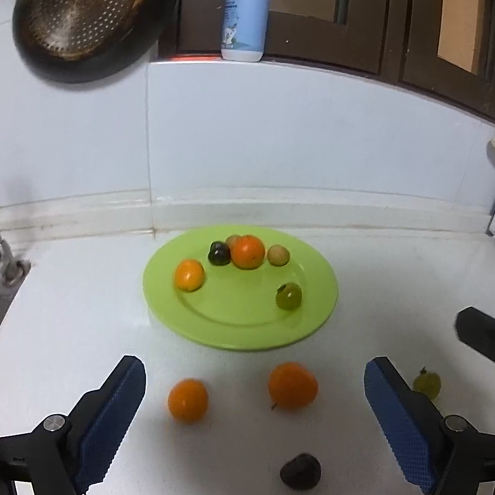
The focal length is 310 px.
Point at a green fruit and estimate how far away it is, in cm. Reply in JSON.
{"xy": [426, 383], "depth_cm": 23.8}
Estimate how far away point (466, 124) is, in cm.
42.7
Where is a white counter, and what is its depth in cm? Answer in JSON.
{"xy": [66, 327], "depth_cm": 28.3}
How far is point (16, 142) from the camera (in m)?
0.323
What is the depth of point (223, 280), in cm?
36.1
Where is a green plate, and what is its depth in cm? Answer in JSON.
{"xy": [209, 323], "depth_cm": 29.5}
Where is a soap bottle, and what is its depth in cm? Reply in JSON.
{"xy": [245, 7], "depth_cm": 28.9}
